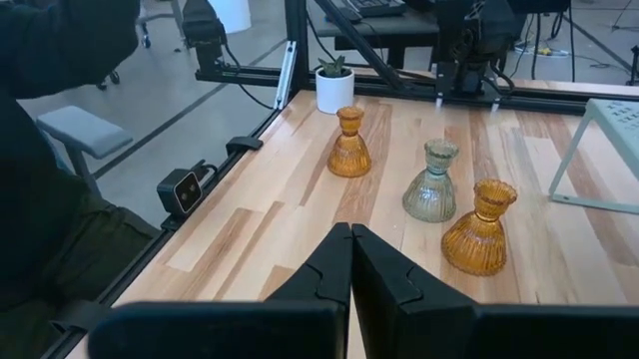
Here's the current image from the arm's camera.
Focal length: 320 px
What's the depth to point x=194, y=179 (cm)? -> 42.0 centimeters
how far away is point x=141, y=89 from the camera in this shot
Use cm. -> 276.3 centimeters
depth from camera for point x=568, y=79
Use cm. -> 266.8 centimeters
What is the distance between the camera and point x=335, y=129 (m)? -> 0.592 meters
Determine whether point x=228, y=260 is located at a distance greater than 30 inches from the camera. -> No
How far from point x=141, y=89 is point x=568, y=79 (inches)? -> 140.8 inches
